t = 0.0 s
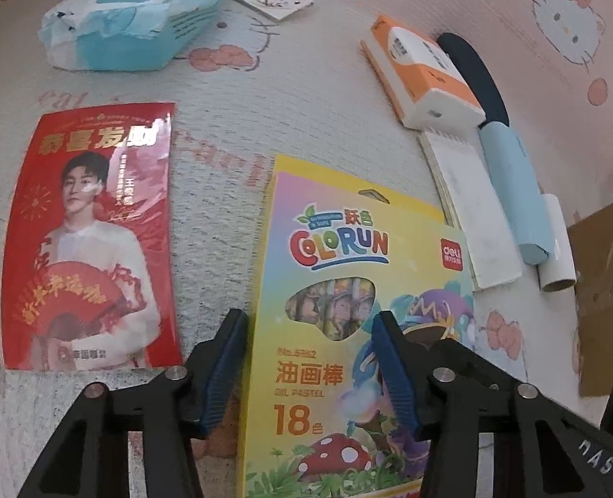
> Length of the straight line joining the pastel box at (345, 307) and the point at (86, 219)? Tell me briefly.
Straight line: 122 millimeters.
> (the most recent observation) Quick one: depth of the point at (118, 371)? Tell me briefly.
Around 94 millimeters.
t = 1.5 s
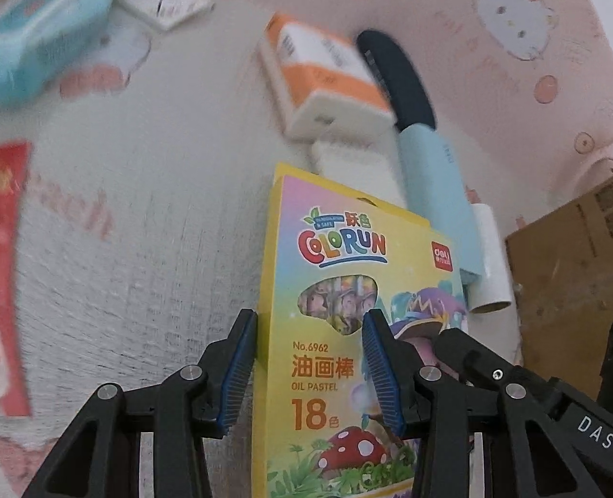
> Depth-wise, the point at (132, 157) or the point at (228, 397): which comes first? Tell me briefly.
That's the point at (228, 397).
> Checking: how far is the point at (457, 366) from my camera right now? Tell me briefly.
128 millimeters from the camera.
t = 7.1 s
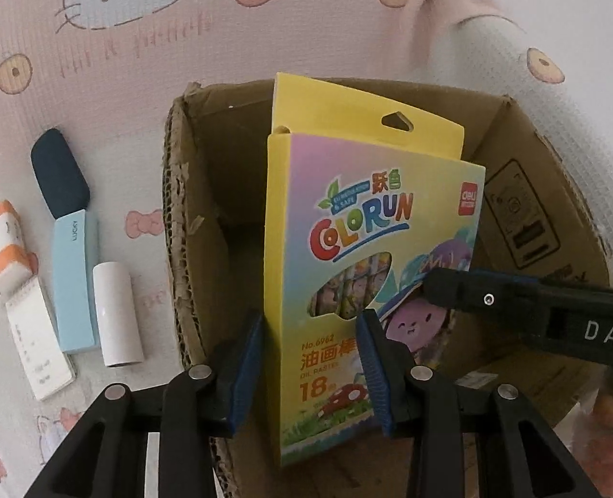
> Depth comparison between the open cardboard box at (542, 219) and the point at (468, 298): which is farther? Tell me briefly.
The open cardboard box at (542, 219) is the farther one.
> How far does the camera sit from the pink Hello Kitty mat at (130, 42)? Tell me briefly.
About 260 millimeters from the camera.
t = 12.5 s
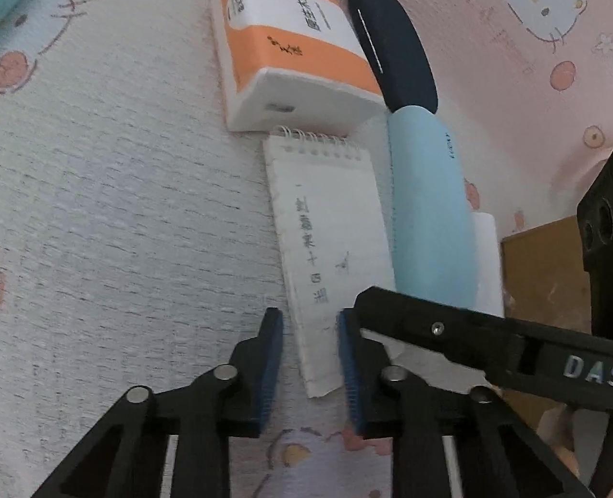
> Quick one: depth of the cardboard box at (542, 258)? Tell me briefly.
The depth is 248 millimeters.
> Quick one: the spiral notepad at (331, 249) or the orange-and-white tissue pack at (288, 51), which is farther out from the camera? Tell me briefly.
The spiral notepad lies farther out.
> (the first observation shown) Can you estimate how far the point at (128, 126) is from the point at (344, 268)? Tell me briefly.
Roughly 136 millimeters in a straight line.
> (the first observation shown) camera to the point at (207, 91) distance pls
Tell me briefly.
Depth: 158 millimeters.
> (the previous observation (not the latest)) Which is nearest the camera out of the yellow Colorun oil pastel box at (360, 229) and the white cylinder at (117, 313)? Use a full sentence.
It looks like the yellow Colorun oil pastel box is nearer.
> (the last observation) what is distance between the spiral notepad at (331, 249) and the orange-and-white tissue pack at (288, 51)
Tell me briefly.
Around 97 millimeters, point to point.
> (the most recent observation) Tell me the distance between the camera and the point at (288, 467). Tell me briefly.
Approximately 116 millimeters.
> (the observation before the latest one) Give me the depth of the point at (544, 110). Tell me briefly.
Close to 213 millimeters.
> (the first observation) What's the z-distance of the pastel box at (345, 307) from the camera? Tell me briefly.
The depth is 123 millimeters.
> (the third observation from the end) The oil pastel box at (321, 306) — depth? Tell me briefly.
120 millimeters.
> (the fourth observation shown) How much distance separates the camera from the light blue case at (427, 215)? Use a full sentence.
The camera is 179 millimeters from the light blue case at (427, 215).
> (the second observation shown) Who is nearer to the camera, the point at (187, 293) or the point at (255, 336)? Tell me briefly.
The point at (255, 336) sits closer.
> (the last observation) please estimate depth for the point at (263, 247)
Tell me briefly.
Somewhere near 137 millimeters.
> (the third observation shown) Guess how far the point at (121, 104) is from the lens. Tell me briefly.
Somewhere near 315 millimeters.
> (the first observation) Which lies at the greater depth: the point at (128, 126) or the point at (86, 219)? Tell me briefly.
The point at (128, 126) is the farther one.
